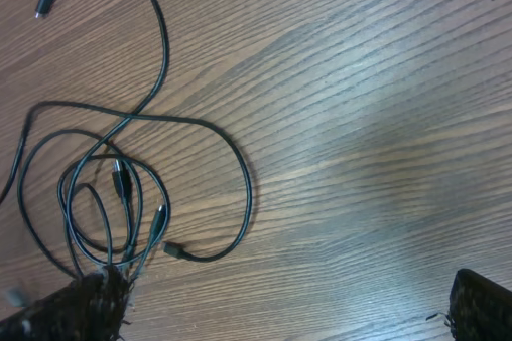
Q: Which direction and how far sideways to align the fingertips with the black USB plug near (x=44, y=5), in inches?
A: Left 10.2 inches
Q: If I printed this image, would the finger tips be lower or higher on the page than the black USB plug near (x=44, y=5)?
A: Lower
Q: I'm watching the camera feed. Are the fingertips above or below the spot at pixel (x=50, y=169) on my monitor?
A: Below
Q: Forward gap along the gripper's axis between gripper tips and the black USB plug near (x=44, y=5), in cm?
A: About 29.9 centimeters
